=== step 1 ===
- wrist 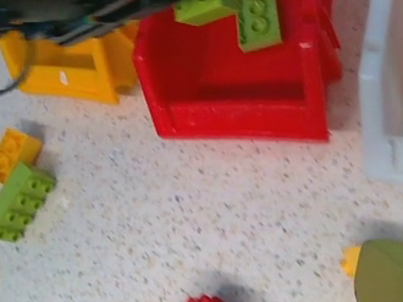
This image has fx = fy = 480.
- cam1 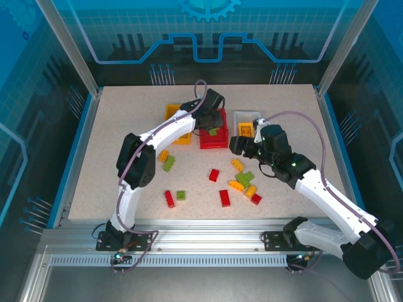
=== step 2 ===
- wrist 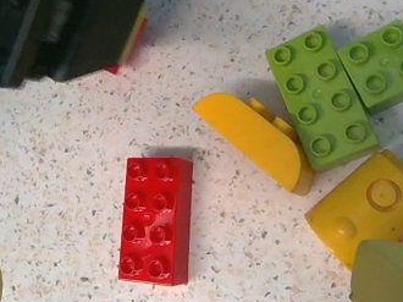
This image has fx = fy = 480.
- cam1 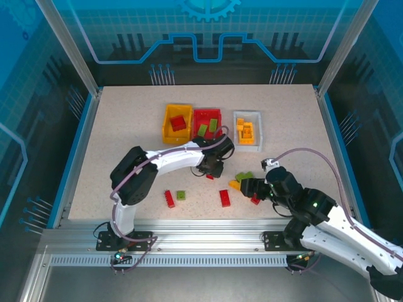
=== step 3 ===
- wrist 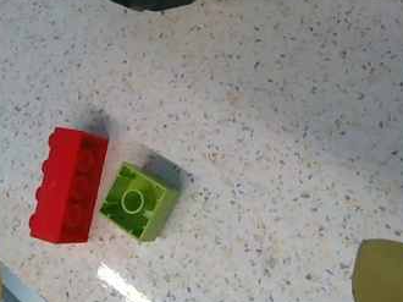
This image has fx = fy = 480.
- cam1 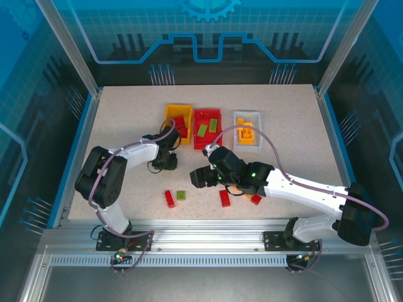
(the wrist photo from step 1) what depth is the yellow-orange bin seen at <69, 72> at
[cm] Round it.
40cm
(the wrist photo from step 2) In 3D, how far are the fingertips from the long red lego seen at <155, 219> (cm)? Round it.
16cm
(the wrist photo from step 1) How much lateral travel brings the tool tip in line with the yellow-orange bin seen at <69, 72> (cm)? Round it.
left by 8cm
